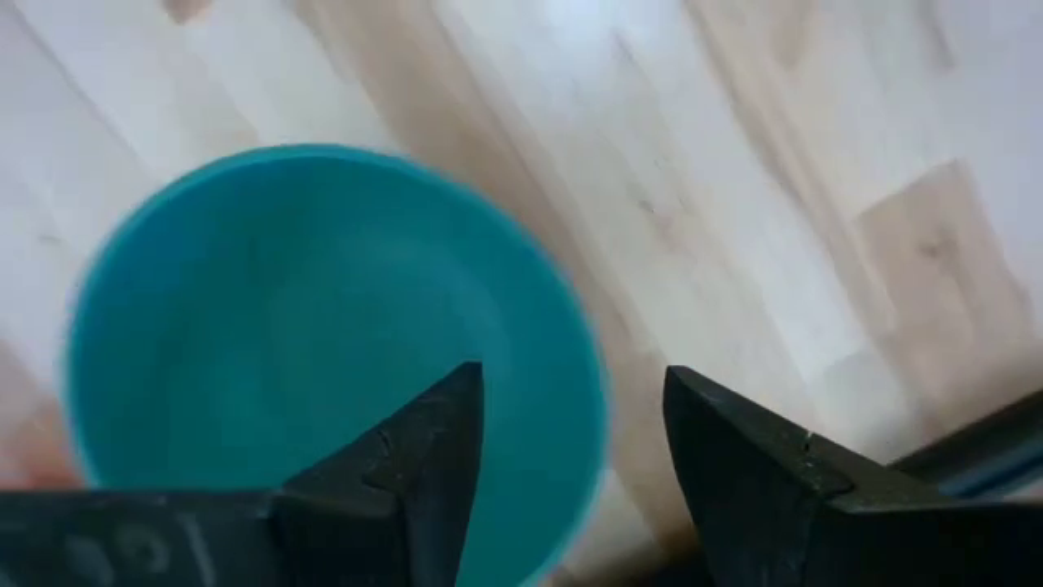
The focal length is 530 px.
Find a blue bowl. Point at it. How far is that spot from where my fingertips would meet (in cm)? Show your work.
Where the fingertips would meet: at (579, 387), depth: about 10.9 cm
Blue bowl: at (316, 274), depth: about 19.2 cm
Forward = object depth - fingertip depth = 19.2 - 10.9 = 8.3 cm
Right of the fingertips: about -8.7 cm
Down from the fingertips: about -2.7 cm
Distance = sqrt(forward^2 + right^2 + down^2) = sqrt(8.3^2 + (-8.7)^2 + (-2.7)^2) = 12.3 cm
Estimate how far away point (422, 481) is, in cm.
6.4
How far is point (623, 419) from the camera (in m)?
0.227
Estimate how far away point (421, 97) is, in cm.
19.3
